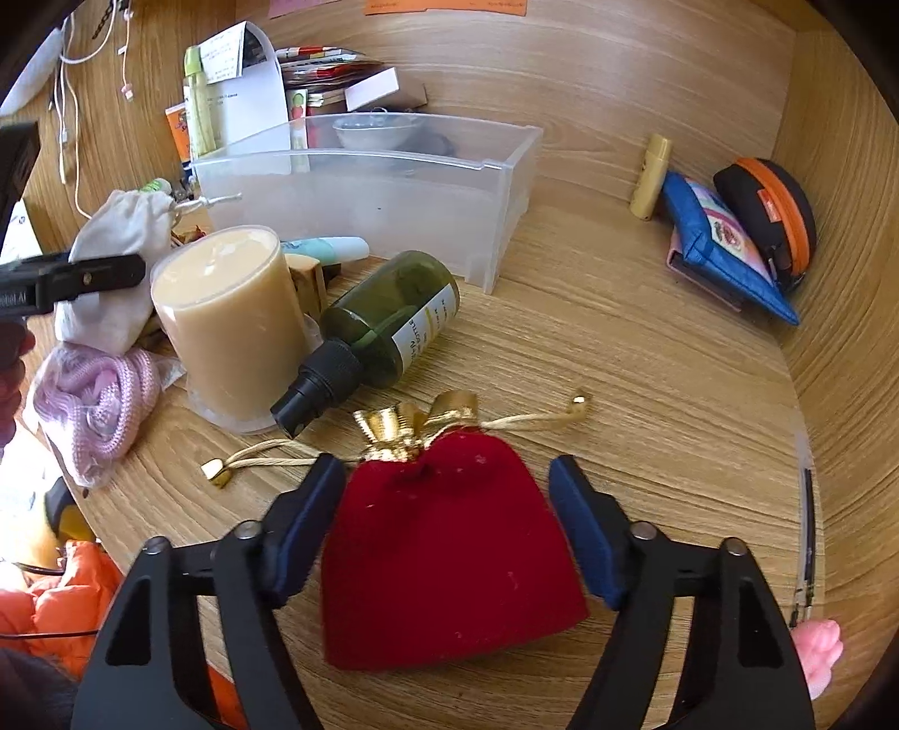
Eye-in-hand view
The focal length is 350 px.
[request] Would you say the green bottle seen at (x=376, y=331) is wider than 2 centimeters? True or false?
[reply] True.
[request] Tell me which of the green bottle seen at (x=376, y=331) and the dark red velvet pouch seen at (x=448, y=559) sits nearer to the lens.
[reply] dark red velvet pouch
